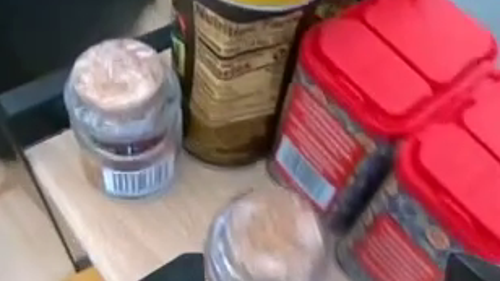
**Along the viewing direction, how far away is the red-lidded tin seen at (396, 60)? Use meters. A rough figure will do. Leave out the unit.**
0.17

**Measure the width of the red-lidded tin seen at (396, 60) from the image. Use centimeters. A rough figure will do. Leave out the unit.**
5

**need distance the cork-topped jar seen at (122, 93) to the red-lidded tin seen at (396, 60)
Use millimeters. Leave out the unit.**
90

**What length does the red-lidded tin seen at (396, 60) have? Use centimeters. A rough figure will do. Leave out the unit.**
9

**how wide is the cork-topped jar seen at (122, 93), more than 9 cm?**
No.

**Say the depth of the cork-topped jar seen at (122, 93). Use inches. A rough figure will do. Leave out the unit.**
7

